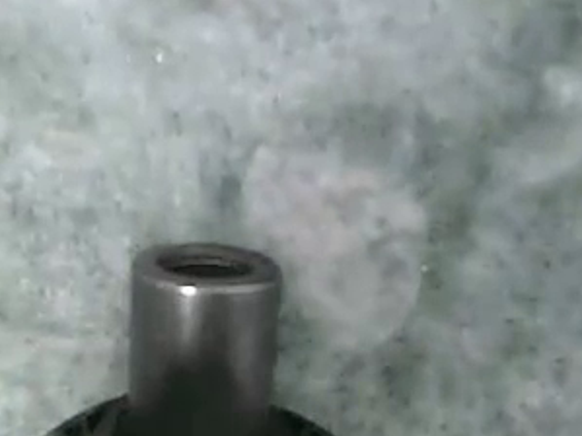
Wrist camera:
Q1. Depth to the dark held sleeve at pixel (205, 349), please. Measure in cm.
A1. around 10.7cm

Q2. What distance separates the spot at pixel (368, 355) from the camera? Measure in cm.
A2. around 13.0cm

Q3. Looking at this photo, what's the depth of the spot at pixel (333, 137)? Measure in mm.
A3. around 129mm

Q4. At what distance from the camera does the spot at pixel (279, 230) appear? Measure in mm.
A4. around 129mm

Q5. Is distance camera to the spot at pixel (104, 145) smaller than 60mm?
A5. no

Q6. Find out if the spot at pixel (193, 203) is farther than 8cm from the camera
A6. yes

